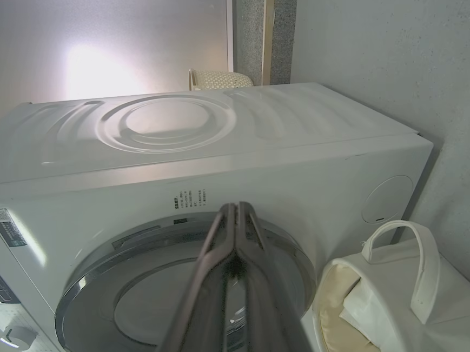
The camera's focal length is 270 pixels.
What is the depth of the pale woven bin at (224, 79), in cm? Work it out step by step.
Actual span ≈ 24.4 cm
Endpoints: (189, 79), (250, 79)
Span in pixels = 250 - 189 = 61 px
Depth = focal length * actual span / span in pixels = 270 * 24.4 / 61 = 108.0 cm
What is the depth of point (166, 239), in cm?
39.3
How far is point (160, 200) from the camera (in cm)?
39.4
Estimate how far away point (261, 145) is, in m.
0.44
